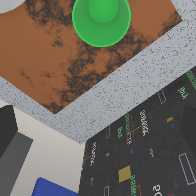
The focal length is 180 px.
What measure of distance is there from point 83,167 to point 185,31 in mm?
476

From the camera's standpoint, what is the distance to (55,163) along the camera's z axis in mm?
2350

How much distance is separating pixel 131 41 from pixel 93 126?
0.291 m

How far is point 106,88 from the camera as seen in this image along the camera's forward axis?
1.502ft

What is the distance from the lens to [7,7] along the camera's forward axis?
331 millimetres

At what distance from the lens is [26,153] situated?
189.2 centimetres

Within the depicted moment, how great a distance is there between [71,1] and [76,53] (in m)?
0.105

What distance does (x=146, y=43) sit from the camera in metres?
0.373

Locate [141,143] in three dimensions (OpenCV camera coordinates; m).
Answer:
(0.106, 0.111, 0.435)

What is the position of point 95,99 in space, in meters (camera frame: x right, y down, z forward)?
(-0.008, 0.005, 0.484)

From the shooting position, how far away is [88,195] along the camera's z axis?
0.478 m

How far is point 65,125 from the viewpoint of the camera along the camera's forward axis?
0.559 meters

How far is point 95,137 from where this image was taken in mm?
623

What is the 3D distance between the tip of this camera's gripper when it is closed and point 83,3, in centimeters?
25.6

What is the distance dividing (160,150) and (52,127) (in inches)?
13.51

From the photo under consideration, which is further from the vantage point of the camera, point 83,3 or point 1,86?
point 1,86

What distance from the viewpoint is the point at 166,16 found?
33.8 centimetres

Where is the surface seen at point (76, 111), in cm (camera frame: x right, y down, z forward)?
(-6.2, 4.0, 51.7)

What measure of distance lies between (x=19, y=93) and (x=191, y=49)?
1.446 feet

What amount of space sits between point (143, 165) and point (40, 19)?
0.380m

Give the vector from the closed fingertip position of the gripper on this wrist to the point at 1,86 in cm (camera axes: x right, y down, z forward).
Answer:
(-26.3, -4.3, 37.5)
